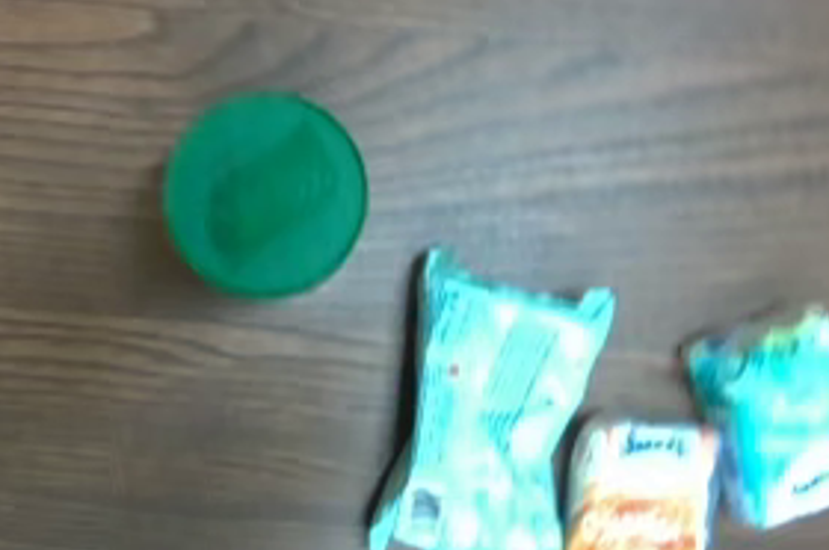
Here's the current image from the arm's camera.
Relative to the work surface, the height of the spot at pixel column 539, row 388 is 28 millimetres.
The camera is 393 millimetres above the work surface.
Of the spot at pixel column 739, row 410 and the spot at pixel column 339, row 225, the spot at pixel column 339, row 225 is higher.
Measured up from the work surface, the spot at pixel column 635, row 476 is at 29 millimetres.
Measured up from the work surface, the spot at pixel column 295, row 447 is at 0 millimetres.
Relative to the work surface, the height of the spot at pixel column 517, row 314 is 37 millimetres.
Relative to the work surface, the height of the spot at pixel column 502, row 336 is 34 millimetres.
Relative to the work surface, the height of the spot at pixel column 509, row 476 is 25 millimetres.
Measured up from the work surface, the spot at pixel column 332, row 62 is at 0 millimetres.
